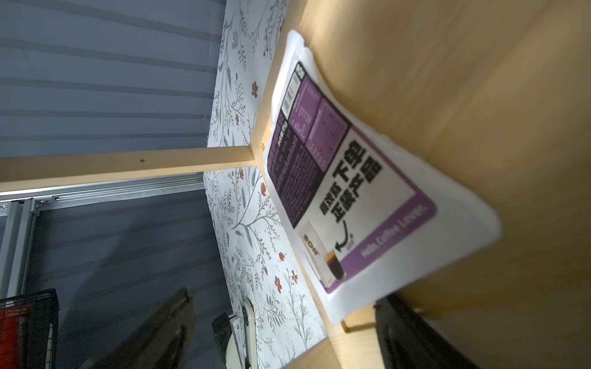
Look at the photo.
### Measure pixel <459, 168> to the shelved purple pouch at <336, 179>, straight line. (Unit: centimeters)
About 4.7 cm apart.

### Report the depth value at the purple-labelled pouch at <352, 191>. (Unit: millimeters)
It's roughly 94 mm from the lens.

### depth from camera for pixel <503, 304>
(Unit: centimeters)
It's 6.1 cm away.

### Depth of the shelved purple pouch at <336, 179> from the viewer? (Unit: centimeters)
Around 10.1 cm.

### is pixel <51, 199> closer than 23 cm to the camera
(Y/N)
N

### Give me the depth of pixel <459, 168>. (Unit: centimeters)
It's roughly 6.8 cm from the lens.

